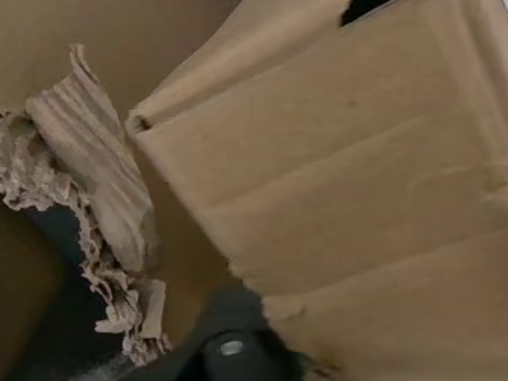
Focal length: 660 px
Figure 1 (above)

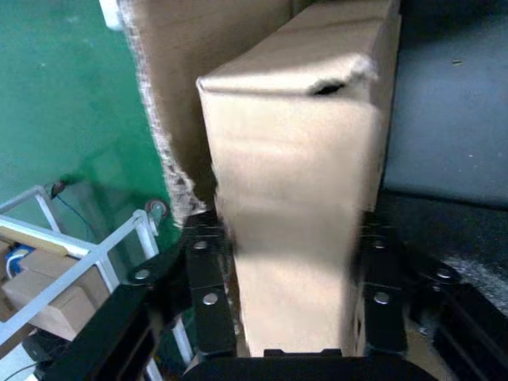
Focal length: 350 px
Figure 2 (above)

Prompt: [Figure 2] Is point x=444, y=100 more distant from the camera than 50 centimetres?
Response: no

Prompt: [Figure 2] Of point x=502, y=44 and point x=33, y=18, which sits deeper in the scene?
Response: point x=33, y=18

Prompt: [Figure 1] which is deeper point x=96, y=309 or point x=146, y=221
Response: point x=96, y=309

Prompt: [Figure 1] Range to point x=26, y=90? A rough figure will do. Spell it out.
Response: nineteen centimetres

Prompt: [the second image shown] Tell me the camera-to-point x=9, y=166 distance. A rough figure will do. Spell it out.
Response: two hundred fifteen centimetres

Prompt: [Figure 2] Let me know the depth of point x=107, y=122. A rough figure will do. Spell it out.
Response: one hundred fifty centimetres

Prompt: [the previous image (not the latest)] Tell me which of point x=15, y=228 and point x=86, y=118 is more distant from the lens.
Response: point x=15, y=228

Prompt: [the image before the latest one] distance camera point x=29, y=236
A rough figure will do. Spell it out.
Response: fifty-two centimetres

